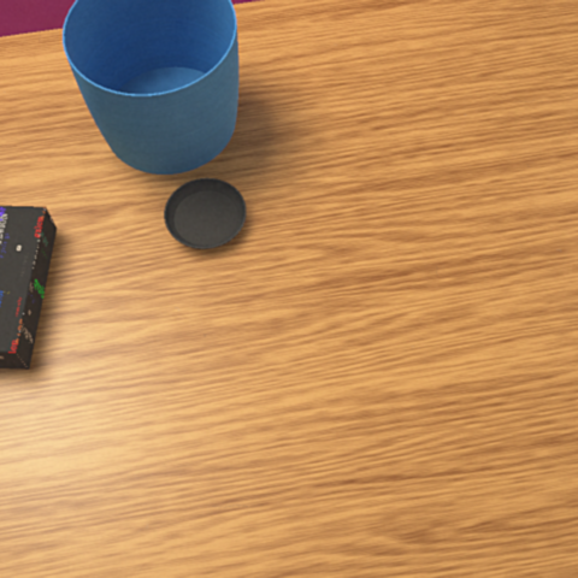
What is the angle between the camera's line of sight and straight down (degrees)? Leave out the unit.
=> 27
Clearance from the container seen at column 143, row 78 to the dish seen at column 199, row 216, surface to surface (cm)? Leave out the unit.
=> 1.5
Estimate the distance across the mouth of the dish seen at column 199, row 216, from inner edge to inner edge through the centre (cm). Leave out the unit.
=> 6.3
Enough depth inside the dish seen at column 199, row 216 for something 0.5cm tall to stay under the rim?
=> Yes
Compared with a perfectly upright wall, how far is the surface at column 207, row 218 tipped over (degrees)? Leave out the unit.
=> 90
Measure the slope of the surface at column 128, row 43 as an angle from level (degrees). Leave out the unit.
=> 85
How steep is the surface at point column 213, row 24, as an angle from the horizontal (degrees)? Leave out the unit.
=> 87
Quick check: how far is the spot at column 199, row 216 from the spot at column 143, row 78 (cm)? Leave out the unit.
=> 15.3
